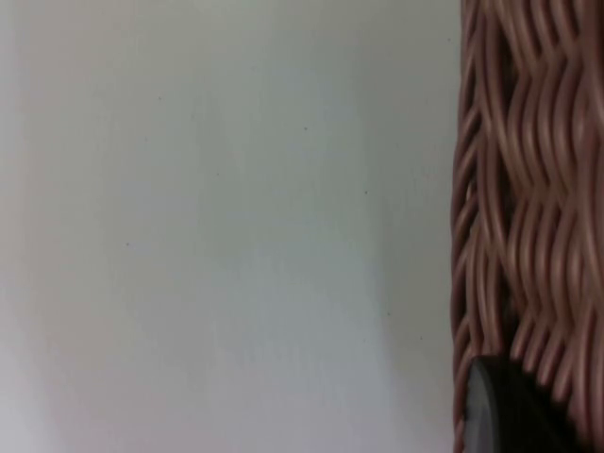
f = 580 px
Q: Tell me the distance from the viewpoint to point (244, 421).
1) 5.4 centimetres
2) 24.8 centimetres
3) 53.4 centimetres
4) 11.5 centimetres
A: 2
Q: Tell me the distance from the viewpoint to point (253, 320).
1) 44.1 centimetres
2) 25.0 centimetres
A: 2
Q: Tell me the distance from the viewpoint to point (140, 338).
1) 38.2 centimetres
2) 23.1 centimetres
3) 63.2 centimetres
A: 2
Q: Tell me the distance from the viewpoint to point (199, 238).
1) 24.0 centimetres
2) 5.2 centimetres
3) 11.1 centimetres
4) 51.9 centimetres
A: 1
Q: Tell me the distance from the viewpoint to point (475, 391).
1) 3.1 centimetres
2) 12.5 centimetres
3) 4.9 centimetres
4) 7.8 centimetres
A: 2
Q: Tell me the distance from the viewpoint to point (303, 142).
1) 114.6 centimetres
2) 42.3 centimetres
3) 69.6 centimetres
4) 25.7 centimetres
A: 4
